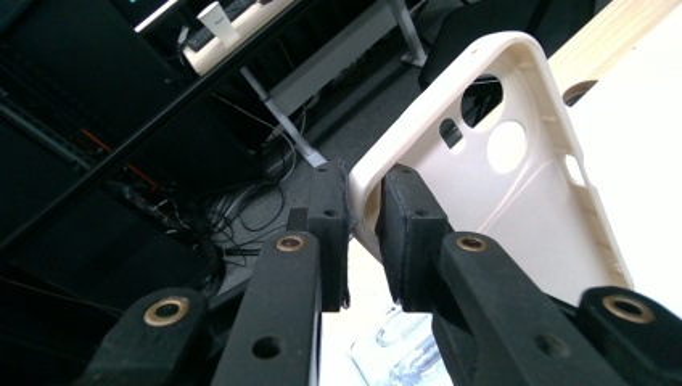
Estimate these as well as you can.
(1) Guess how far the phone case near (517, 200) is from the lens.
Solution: From the viewpoint of this photo, the phone case near (517, 200) is 6.5 inches away.
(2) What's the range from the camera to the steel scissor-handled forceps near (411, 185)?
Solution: I don't see the steel scissor-handled forceps anywhere in the frame.
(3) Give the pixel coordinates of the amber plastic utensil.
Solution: I don't see an amber plastic utensil.
